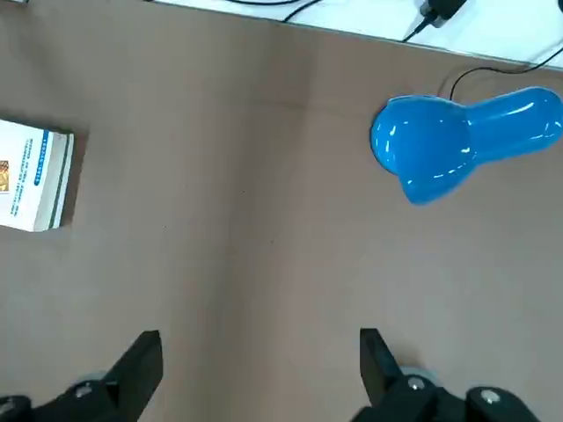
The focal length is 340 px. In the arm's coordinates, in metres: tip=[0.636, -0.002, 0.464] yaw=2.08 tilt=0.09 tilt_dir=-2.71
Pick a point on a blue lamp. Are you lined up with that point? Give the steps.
Blue lamp: at (431, 141)
Where the gripper would land: (277, 235)
Error right in the picture ≈ 0.138 m
Error up in the picture ≈ 0.112 m
Picture right, in the arm's axes = (cos(yaw), sin(yaw)) = (cos(2.08), sin(2.08)) = (-0.487, 0.873)
Picture up, in the arm's axes = (-sin(yaw), cos(yaw)) = (-0.873, -0.487)
Move = error right × picture right + error up × picture up = 0.138 × (-0.487, 0.873) + 0.112 × (-0.873, -0.487) = (-0.165, 0.066) m
New position = tip + move = (0.636, -0.002) + (-0.165, 0.066) = (0.471, 0.064) m
Length of the move = √((-0.165)² + 0.066²) = 0.178 m
Lined up (within 0.02 m)? 0.178 ≥ 0.02, so no
